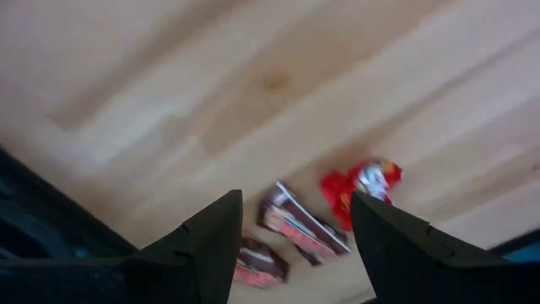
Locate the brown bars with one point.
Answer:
(299,227)

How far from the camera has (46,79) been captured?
6.58 inches

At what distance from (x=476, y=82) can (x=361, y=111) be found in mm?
78

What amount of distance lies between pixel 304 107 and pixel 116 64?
121mm

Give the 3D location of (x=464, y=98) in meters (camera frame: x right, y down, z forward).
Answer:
(0.133, -0.039, 0.187)

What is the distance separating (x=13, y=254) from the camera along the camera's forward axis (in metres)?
0.210

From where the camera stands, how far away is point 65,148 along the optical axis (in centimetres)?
19.0

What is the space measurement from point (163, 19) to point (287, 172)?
5.08 inches

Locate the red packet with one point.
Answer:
(363,185)

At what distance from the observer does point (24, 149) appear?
0.190 metres

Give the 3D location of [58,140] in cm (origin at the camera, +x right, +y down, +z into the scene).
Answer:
(-14.8, -1.0, 18.7)

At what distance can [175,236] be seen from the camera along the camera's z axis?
68 mm

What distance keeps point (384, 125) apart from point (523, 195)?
15.3cm

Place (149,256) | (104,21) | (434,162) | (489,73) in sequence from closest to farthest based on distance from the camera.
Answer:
(149,256) → (104,21) → (489,73) → (434,162)

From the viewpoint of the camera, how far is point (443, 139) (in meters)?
0.202

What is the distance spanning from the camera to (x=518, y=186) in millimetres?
228

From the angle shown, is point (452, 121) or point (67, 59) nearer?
point (67, 59)

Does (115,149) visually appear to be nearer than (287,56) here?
No

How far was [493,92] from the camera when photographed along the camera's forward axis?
18.6cm
